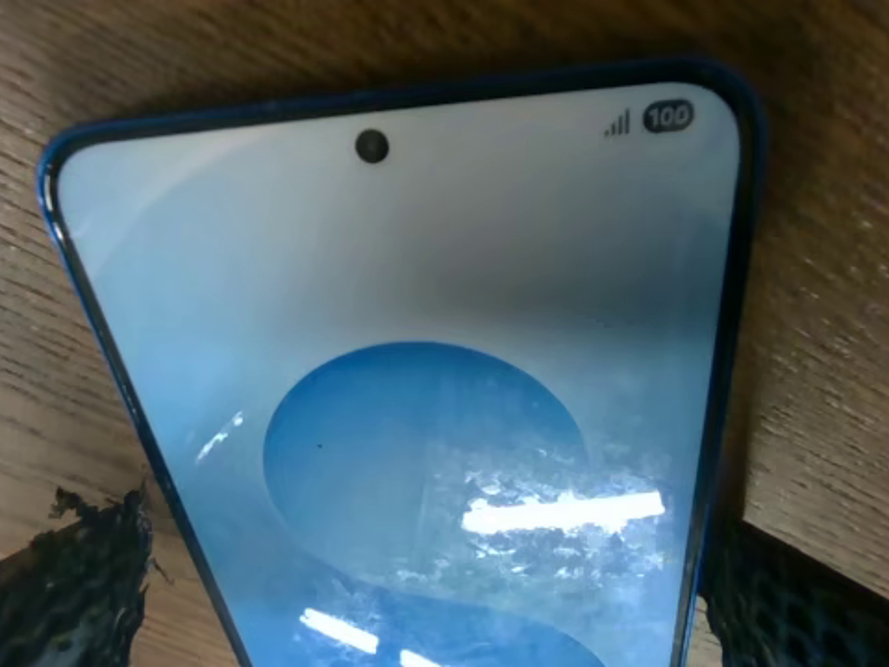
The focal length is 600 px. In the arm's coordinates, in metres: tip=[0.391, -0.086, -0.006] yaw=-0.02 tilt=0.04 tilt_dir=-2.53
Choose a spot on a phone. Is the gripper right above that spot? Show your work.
Phone: pixel (408, 278)
Spot straight below the gripper: (430, 546)
Error right in the picture: about -0.003 m
Error up in the picture: about 0.047 m
Picture right, in the arm's axes = (cos(yaw), sin(yaw)) = (cos(-0.02), sin(-0.02)) = (1.000, -0.020)
Picture up, in the arm's axes = (-sin(yaw), cos(yaw)) = (0.020, 1.000)
Move = error right * picture right + error up * picture up = -0.003 * (1.000, -0.020) + 0.047 * (0.020, 1.000) = (-0.002, 0.047) m
Goal = tip + move = (0.391, -0.086) + (-0.002, 0.047) = (0.389, -0.039) m
Distance to move = sqrt((-0.002)^2 + 0.047^2) = 0.047 m
Lined up (within 0.02 m)? 0.047 >= 0.02, so no
